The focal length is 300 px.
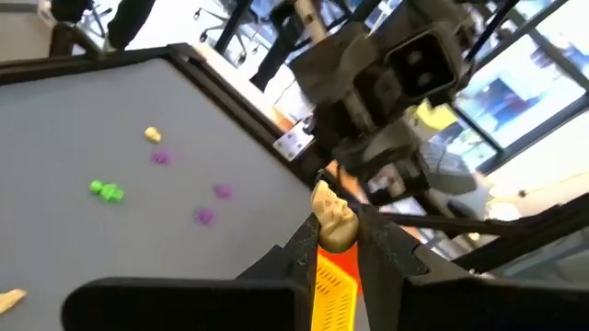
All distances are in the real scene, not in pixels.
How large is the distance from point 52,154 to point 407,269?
421 millimetres

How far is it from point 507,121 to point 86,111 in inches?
143.46

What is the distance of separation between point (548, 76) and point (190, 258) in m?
3.638

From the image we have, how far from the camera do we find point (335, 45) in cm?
20.5

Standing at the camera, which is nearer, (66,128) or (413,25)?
(413,25)

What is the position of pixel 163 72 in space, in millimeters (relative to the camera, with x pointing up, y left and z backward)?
(185, 256, -567)

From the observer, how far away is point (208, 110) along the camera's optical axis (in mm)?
575

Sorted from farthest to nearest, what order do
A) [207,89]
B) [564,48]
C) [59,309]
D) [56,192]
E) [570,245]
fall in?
[564,48] → [570,245] → [207,89] → [56,192] → [59,309]

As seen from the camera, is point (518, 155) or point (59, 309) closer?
point (59, 309)

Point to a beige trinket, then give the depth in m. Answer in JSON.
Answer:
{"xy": [333, 213], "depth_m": 0.098}

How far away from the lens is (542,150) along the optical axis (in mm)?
2847

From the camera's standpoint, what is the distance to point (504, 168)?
305.3 cm

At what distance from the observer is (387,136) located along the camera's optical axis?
20.9 cm

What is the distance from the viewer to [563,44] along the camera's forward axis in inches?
106.19

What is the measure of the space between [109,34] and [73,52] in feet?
6.255

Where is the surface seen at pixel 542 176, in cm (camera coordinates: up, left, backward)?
(-7.4, -219.9, -264.1)

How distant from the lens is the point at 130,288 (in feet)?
0.118

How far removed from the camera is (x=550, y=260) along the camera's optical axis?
2118mm
